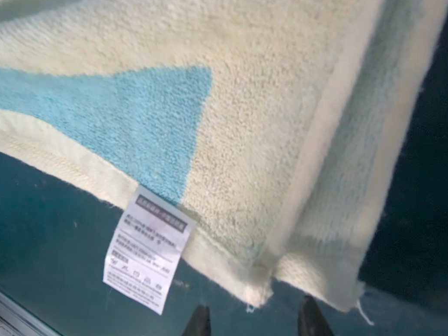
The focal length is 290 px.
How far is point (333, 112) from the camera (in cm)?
8.1
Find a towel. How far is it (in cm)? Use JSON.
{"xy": [200, 57], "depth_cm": 8.9}
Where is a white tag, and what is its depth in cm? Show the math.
Location: (154, 228)
Edge pixels: (112, 236), (178, 261)
Size in the image = sqrt((178 - 112)^2 + (261 - 236)^2) = 71 px
Physical size ≈ 3.0 cm
Depth = focal length * physical size / size in the image = 290 * 3.0 / 71 = 12.3 cm
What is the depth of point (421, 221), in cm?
8.7
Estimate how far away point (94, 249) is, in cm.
17.8
